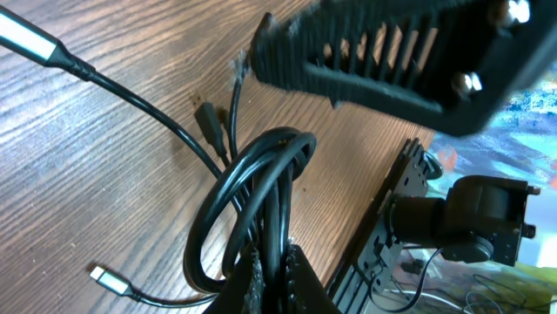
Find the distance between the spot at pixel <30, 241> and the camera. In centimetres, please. Somewhere near 18.8 cm.
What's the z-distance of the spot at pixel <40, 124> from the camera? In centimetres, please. That's 19.5 cm.
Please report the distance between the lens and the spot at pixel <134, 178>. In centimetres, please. Its depth is about 22.8 cm.
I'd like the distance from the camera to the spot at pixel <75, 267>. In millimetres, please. 200 mm.
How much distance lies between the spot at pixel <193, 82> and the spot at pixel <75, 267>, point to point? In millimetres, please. Around 175 mm.
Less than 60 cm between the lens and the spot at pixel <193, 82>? yep
